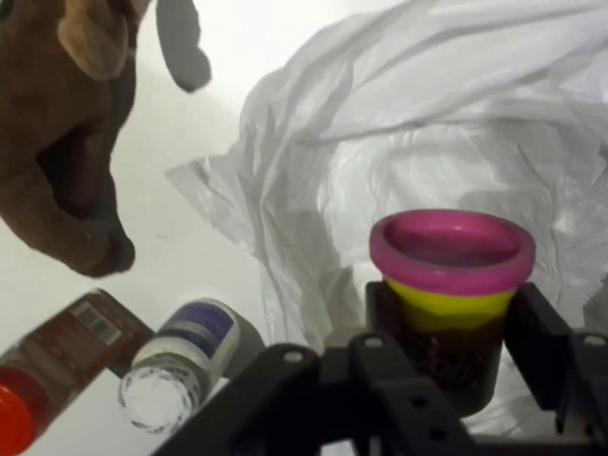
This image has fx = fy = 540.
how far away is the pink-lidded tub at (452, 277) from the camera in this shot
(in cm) 13.9
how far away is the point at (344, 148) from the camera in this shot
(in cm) 31.4
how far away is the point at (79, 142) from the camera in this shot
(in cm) 31.8
